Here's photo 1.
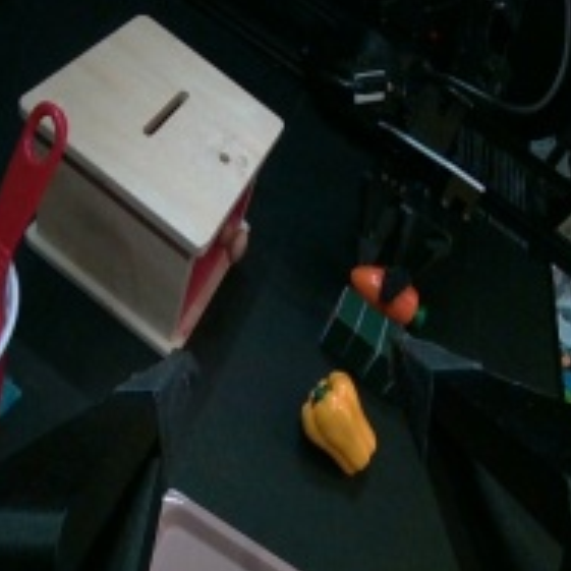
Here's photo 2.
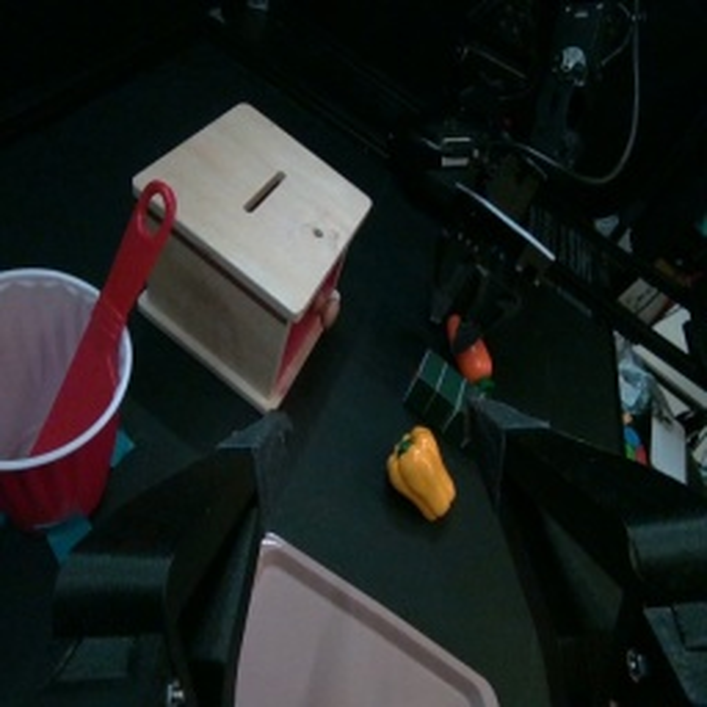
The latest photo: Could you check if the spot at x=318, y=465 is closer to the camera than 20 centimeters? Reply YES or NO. NO
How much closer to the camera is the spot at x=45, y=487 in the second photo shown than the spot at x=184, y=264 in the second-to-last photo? 10.2 centimeters
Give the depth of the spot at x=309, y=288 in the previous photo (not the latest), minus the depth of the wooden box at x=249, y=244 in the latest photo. 17.3 centimeters
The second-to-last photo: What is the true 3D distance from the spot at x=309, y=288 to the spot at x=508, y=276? About 32.1 centimeters
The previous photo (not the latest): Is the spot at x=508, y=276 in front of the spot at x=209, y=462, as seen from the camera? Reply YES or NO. NO
